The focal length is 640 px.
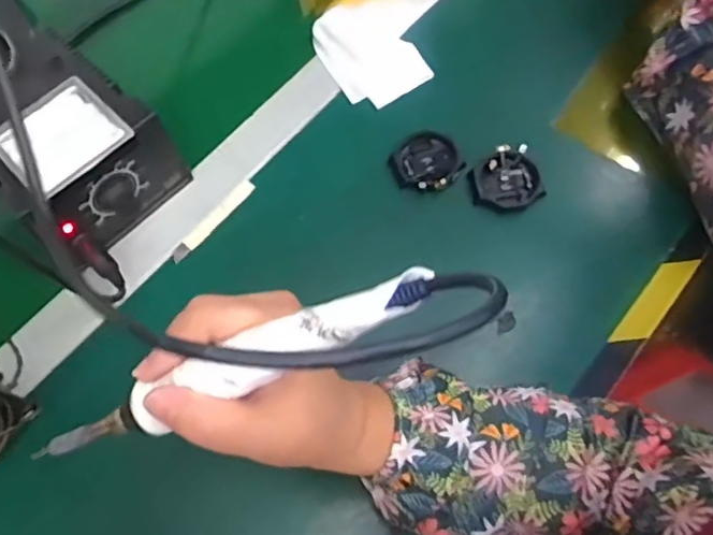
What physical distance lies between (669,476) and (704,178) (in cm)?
23.5

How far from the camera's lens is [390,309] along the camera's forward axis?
0.237m

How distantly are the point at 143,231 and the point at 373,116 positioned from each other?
20.6 centimetres

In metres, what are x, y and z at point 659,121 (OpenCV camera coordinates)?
(0.244, -0.117, 0.514)

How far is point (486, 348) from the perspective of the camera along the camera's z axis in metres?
0.447

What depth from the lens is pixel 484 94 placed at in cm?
53.4

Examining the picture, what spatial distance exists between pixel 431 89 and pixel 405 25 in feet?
0.240

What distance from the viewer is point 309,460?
0.975 ft

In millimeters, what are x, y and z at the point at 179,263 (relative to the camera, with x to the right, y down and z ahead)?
(-133, -3, 477)

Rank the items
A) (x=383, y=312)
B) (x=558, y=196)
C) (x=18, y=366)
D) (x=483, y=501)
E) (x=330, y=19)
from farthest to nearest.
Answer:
(x=330, y=19), (x=558, y=196), (x=18, y=366), (x=483, y=501), (x=383, y=312)

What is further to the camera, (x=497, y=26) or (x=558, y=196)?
(x=497, y=26)

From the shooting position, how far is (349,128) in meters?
0.522

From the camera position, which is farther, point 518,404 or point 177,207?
point 177,207

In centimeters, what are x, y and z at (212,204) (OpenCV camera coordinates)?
(-11.3, -4.9, 49.3)

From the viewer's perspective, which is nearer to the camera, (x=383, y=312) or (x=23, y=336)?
(x=383, y=312)

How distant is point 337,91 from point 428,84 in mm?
77

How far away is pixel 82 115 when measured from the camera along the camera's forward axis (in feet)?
1.360

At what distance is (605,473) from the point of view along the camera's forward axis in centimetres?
33.6

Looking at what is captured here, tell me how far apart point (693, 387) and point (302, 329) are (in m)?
1.051

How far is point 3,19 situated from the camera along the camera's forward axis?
38.5 centimetres

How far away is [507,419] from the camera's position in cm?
34.6

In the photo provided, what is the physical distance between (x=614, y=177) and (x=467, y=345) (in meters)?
0.189

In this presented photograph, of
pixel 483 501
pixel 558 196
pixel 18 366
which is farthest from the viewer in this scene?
pixel 558 196
